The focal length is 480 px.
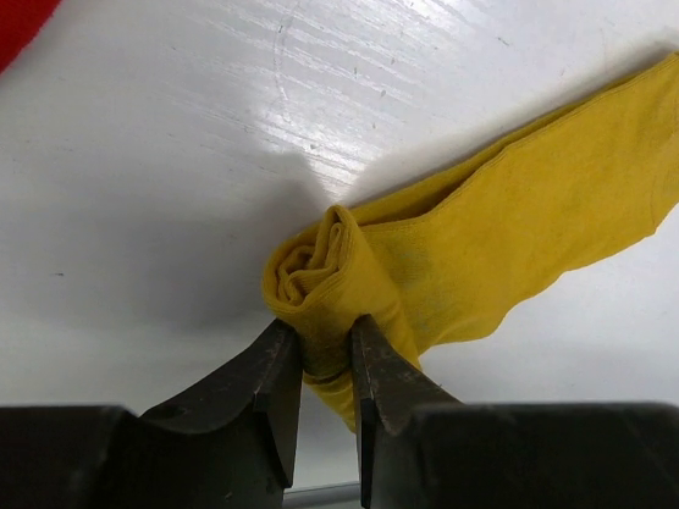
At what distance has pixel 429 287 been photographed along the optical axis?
167 mm

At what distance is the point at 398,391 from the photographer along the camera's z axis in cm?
8.3

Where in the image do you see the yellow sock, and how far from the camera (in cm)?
(524, 211), 17.1 cm

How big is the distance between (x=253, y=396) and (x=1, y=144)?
0.077 meters

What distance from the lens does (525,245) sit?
0.593 ft

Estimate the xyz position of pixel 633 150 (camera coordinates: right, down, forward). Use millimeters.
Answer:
(107, -38, 172)

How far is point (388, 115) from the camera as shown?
5.24 inches

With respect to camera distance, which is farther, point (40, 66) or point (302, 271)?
point (302, 271)

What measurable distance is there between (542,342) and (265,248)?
0.172 m

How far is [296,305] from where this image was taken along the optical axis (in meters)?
0.130

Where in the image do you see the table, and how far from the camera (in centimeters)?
[133, 189], 11.8 centimeters

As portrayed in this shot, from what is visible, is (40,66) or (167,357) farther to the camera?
(167,357)

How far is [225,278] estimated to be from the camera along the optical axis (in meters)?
0.144

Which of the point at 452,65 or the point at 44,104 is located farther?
the point at 452,65

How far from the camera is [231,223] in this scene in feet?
0.438

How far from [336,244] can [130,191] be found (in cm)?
5.5

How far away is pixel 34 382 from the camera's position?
0.455ft

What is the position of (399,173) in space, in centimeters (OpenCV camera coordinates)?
(1.8, -2.4, 14.6)

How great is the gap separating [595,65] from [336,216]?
0.317 feet
